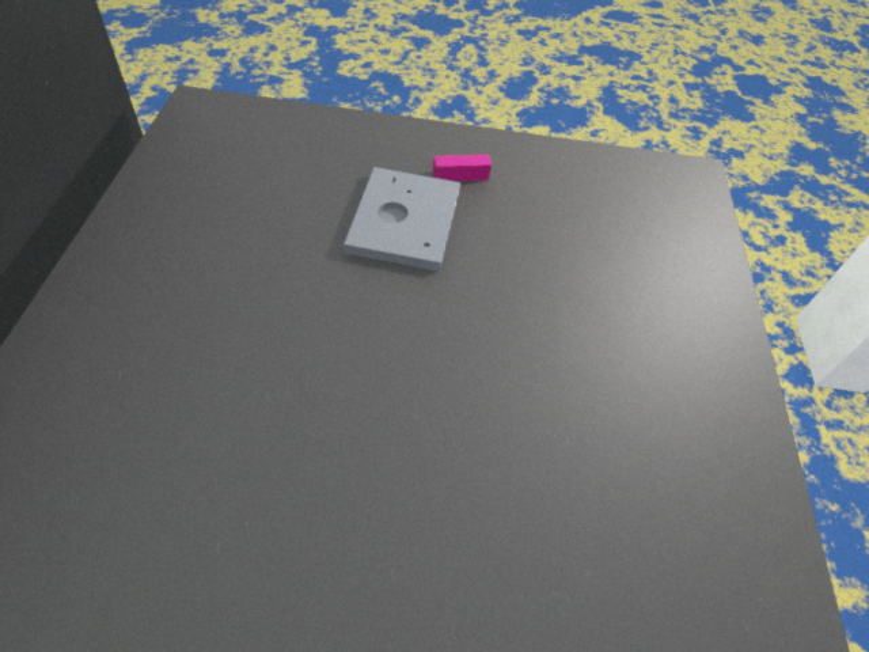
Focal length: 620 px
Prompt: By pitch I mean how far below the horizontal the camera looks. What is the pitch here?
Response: ~53 deg

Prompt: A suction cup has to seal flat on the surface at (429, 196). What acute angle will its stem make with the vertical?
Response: ~0 deg

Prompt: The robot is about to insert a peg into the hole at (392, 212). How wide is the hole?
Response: ~4 cm

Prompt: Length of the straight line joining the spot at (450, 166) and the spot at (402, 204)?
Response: ~10 cm

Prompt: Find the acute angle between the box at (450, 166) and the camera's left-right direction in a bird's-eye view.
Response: ~8 deg

